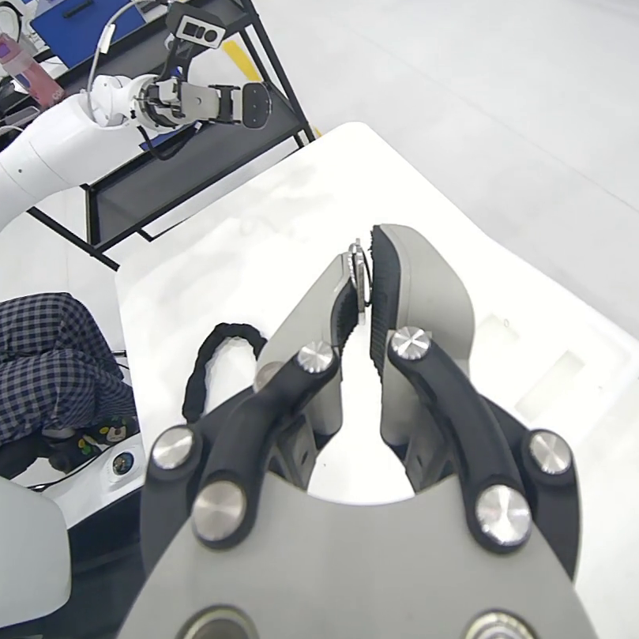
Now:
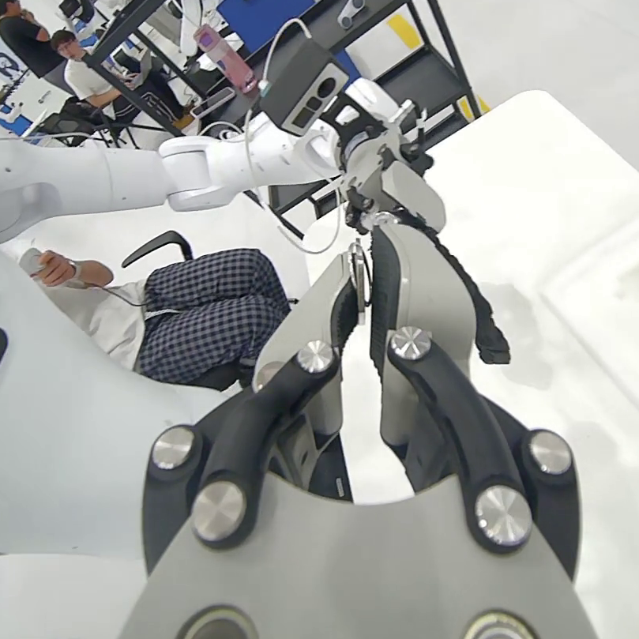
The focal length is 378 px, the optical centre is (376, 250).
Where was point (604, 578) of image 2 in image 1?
hidden
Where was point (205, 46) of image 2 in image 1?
[1, 58]
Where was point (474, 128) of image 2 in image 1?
[305, 152]
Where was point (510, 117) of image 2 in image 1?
[336, 143]
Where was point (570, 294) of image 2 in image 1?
hidden
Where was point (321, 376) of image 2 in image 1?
on the gripper
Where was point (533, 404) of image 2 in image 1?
[361, 423]
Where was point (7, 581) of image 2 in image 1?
out of view
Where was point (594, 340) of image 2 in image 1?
hidden
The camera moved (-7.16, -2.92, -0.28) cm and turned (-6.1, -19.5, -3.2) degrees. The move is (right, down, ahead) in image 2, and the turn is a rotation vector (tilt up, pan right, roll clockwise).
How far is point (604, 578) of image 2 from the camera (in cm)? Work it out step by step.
Same point in image 1: hidden, so can't triangulate
Depth by eye ≈ 37.1 cm
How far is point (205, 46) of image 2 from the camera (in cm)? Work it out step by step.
Same point in image 1: (1, 58)
Lens distortion: too large to triangulate
Depth by eye ≈ 106.3 cm
